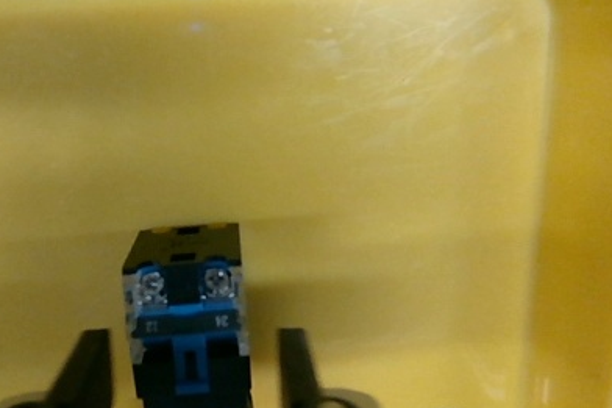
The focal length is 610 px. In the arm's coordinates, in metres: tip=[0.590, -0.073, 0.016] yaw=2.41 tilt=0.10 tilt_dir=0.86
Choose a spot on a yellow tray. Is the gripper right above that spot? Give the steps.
Yellow tray: pixel (433, 74)
Spot straight below the gripper: (193, 360)
Offset right in the picture: about 0.068 m
Offset up in the picture: about 0.074 m
Picture right, in the arm's axes = (cos(yaw), sin(yaw)) = (cos(2.41), sin(2.41)) = (-0.744, 0.668)
Picture up, in the arm's axes = (-sin(yaw), cos(yaw)) = (-0.668, -0.744)
Move = offset right * picture right + offset up * picture up = 0.068 * (-0.744, 0.668) + 0.074 * (-0.668, -0.744) = (-0.100, -0.010) m
Goal = tip + move = (0.590, -0.073) + (-0.100, -0.010) = (0.490, -0.083) m
Distance to move = sqrt((-0.100)^2 + (-0.010)^2) = 0.100 m
Lined up (within 0.02 m)? 0.100 >= 0.02, so no
